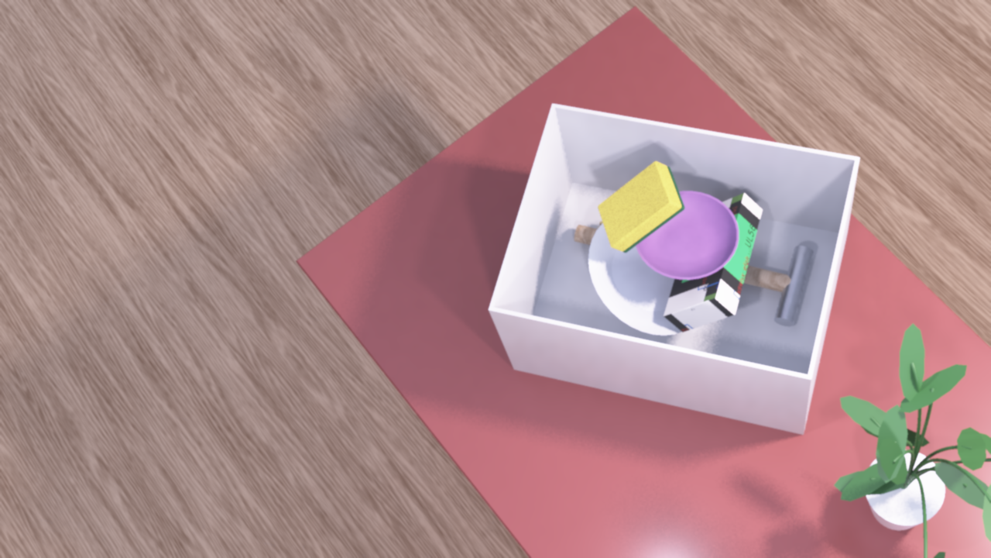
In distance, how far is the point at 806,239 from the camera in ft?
6.445

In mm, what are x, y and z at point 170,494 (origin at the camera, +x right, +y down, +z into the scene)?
(-633, 419, 2759)

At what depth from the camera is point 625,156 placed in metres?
1.931

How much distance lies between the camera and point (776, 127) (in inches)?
112.91

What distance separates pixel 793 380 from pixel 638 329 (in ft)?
0.825

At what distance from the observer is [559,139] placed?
1.922m

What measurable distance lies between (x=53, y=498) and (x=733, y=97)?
158.9cm

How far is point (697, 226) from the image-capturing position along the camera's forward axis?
1.873 meters

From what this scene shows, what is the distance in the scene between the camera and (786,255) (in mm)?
1959

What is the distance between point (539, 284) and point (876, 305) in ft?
1.510

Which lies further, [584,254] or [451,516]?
[451,516]

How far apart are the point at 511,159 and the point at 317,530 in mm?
953

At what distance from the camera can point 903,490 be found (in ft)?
5.661

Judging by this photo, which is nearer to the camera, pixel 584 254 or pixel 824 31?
pixel 584 254

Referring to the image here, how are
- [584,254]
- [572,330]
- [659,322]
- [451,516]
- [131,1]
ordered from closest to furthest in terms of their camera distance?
[572,330] → [659,322] → [584,254] → [451,516] → [131,1]

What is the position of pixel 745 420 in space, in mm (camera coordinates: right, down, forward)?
(331, 187, 1873)

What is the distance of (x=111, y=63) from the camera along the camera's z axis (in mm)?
3194
